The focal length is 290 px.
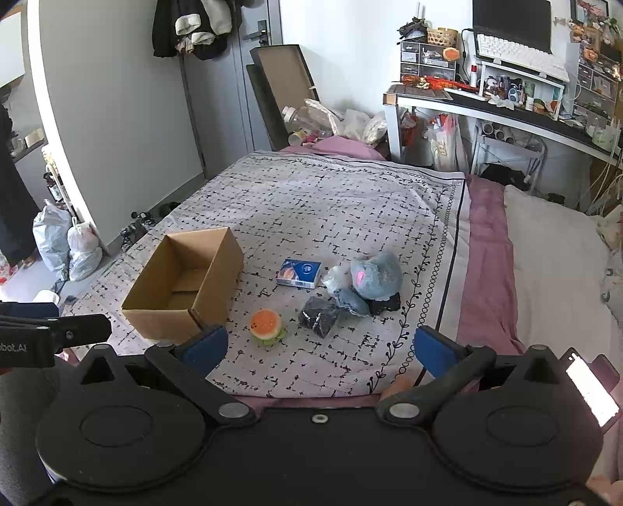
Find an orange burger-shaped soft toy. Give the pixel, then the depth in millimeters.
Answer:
[266,325], 402 millimeters

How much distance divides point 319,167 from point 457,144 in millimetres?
581

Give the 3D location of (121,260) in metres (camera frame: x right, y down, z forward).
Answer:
(-0.480, 0.010, 0.589)

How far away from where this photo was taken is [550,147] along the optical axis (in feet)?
2.87

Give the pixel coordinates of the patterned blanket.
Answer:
(312,202)

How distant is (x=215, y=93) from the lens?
4.786ft

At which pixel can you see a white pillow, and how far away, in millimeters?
(557, 273), 469 millimeters

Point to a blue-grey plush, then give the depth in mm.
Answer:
[376,275], 414 mm

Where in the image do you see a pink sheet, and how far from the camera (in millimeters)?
[487, 249], 511 millimeters

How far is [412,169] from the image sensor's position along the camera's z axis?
2.595 ft

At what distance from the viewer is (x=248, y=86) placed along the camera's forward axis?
135.6cm

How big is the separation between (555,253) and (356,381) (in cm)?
54.9

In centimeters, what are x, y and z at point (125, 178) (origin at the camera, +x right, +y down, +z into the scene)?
(-108.6, -44.1, 132.8)

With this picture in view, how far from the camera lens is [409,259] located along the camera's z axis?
0.53 m

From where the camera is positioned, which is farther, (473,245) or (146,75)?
(146,75)

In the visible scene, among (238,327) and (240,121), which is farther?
(240,121)

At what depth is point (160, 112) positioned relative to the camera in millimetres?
1395

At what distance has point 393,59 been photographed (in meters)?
0.99

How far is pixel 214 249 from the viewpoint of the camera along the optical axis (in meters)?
0.53

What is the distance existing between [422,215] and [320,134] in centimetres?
65.9

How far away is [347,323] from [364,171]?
508 millimetres

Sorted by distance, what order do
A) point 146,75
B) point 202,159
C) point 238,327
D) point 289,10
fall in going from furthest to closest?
1. point 202,159
2. point 146,75
3. point 289,10
4. point 238,327

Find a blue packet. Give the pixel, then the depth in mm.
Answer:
(299,273), 488 mm
